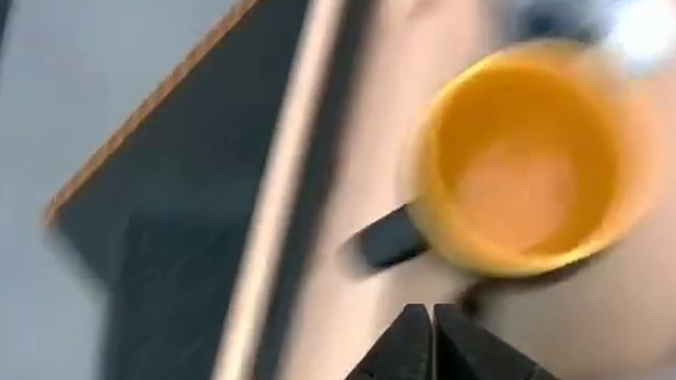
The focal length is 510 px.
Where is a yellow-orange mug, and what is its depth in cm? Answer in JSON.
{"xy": [539, 164], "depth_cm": 19.4}
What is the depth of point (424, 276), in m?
0.302
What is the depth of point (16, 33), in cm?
147.2
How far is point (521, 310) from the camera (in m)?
0.286
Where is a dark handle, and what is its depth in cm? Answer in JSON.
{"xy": [390, 242], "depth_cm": 22.9}
